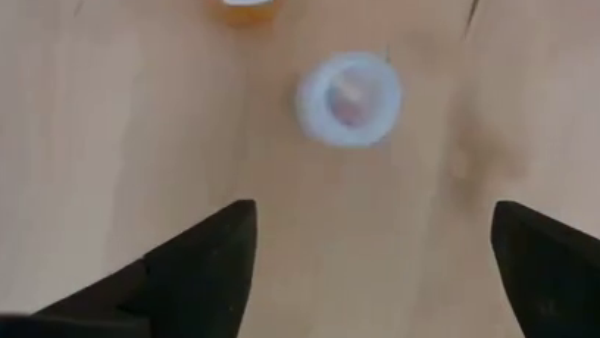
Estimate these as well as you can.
The distance between the lens and point <471, 40> is 8.4 inches.
Measured from the camera, the farther of point <556, 216> and point <341, 125> is point <556, 216>.
From point <256, 266> to point <411, 100> it is 4.0 inches.
